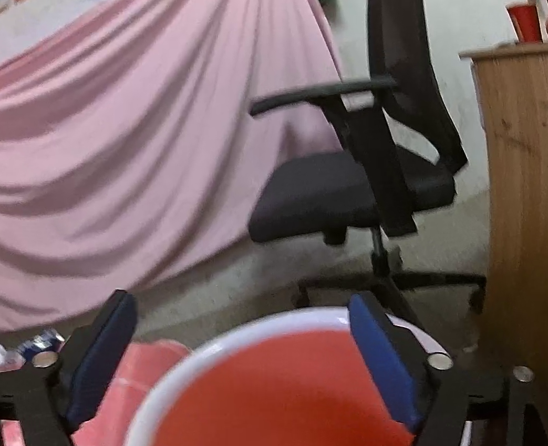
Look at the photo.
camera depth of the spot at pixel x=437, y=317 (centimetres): 87.4
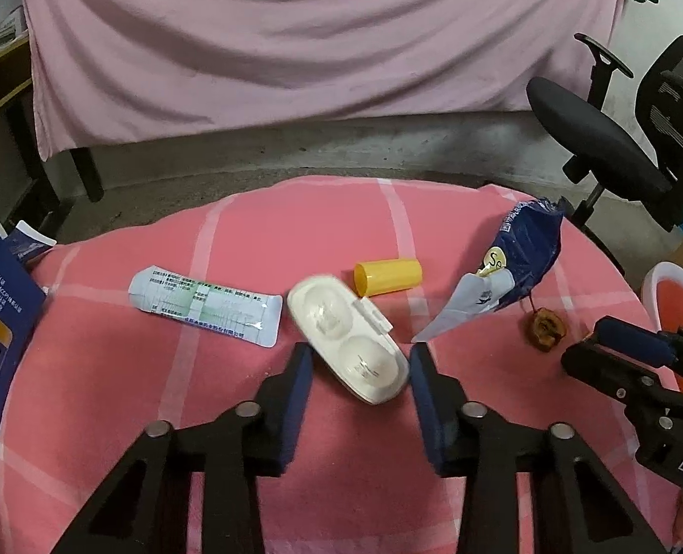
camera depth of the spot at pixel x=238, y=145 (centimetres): 89.1
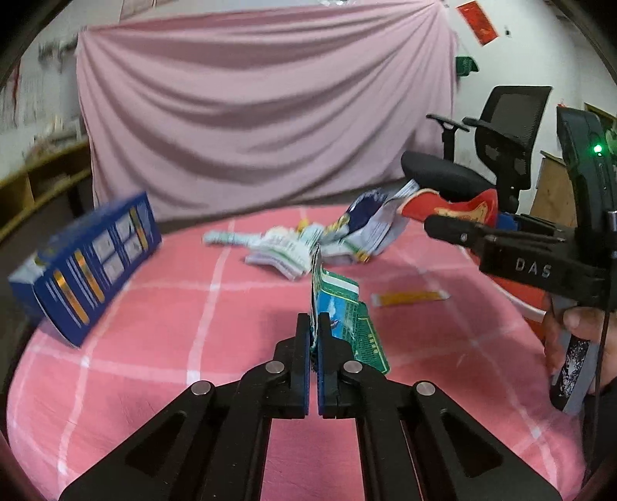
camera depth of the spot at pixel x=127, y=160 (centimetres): 72.6
